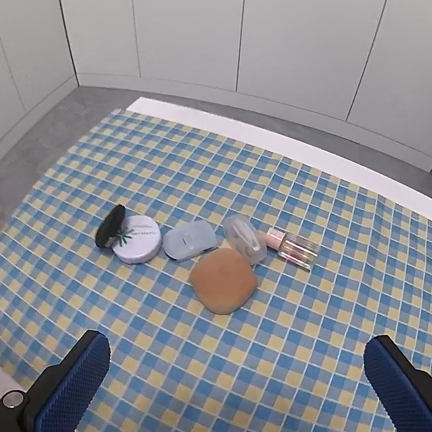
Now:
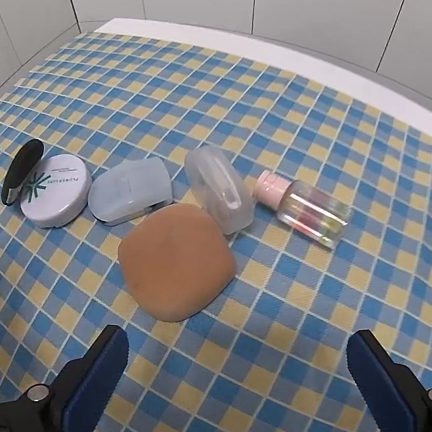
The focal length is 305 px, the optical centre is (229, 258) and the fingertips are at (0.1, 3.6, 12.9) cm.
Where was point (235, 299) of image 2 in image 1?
[258, 300]
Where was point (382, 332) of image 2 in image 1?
[343, 315]
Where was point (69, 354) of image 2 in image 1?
[160, 340]
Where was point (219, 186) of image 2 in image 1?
[248, 238]
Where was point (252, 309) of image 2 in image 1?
[268, 305]
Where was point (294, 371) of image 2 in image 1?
[294, 337]
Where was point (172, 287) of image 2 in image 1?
[227, 295]
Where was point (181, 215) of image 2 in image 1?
[227, 255]
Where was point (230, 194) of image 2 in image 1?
[254, 242]
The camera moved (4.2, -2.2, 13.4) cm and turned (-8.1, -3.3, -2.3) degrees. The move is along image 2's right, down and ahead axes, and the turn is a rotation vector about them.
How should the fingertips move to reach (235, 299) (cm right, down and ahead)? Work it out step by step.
Same point in image 1: (258, 300)
Lens distortion: small
With the camera's turn undone = (258, 300) rotated by (8.1, 3.3, 2.3) degrees = (275, 258)
Disparity in y = 258 − 299 = -41 px
Pixels from centre = 258 − 258 = 0 px
Depth = (focal length × move down − pixels from centre × move ahead) / disparity = (305 × (-2.2) − 0 × 13.4) / (-41) = (-671 − 0) / (-41) = -671 / (-41) = 16.4 cm
Right of the camera = (x − centre x) × depth / focal length = (235 − 229) × 16.4 / 305 = 0.3 cm
Down from the camera = (y − centre y) × depth / focal length = (299 − 258) × 16.4 / 305 = 2.2 cm
Offset = (right, down, depth) − fingertips = (0.3, 2.2, 16.4) − (0.1, 3.6, 12.9) = (0.2, -1.4, 3.5) cm
Between the fingers? no
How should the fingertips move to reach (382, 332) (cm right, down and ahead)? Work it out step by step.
Same point in image 1: (343, 315)
Lens distortion: significant, but it mostly cancels in the depth
With the camera's turn undone = (343, 315) rotated by (8.1, 3.3, 2.3) degrees = (360, 277)
Disparity in y = 277 − 332 = -55 px
Pixels from centre = 277 − 258 = 19 px
Depth = (focal length × move down − pixels from centre × move ahead) / disparity = (305 × (-2.2) − 19 × 13.4) / (-55) = (-671 − 254.6) / (-55) = -925.6 / (-55) = 16.8 cm
Right of the camera ≈ 9.5 cm
Down from the camera ≈ 4.6 cm
Offset = (right, down, depth) − fingertips = (9.5, 4.6, 16.8) − (0.1, 3.6, 12.9) = (9.4, 1.0, 3.9) cm
Between the fingers? no
